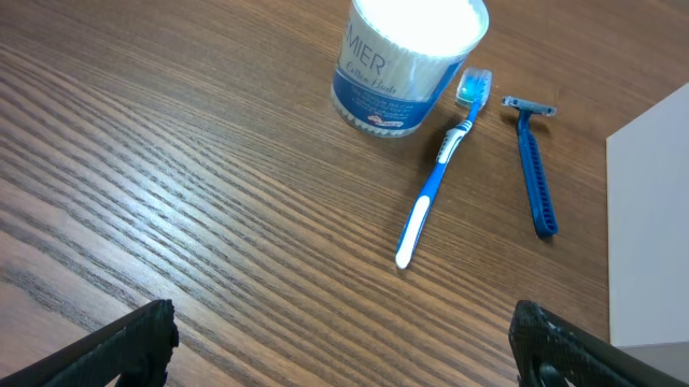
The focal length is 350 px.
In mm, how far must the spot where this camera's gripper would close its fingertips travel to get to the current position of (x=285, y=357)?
93

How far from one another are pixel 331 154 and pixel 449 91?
12.4 cm

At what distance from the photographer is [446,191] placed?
0.238m

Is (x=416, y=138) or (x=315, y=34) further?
(x=315, y=34)

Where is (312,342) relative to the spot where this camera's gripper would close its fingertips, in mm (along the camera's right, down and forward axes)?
(-16, 42, 81)

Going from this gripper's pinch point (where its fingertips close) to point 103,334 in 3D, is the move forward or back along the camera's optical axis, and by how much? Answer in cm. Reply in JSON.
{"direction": "back", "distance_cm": 2.4}

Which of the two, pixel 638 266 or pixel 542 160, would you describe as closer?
pixel 638 266

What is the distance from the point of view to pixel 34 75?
214 mm

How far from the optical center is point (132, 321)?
0.078 m

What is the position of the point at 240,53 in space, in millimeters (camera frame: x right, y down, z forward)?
(-78, -105, 258)

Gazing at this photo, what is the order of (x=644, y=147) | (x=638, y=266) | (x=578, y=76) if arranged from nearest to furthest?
1. (x=638, y=266)
2. (x=644, y=147)
3. (x=578, y=76)

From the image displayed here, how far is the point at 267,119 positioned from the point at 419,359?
17.3cm

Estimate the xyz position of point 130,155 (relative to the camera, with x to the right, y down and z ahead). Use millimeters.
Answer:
(-126, -23, 203)

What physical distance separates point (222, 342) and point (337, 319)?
0.058 meters

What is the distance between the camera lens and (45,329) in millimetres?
156

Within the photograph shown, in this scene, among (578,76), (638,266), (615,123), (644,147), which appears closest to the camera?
(638,266)

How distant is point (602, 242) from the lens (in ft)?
0.809

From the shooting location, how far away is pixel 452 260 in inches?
8.46

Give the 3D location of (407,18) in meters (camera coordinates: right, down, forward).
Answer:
(0.034, -0.095, 0.189)

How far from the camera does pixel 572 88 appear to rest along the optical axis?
1.076 ft

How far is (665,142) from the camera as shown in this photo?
23.3 centimetres

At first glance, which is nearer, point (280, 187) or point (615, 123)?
point (280, 187)

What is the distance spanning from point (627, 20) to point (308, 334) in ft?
1.694

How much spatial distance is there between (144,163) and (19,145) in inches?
2.58

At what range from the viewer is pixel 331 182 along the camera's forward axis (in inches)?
8.78

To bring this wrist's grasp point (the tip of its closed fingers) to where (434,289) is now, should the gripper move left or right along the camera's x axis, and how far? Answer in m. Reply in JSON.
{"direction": "right", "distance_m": 0.053}

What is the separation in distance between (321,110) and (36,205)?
0.567ft
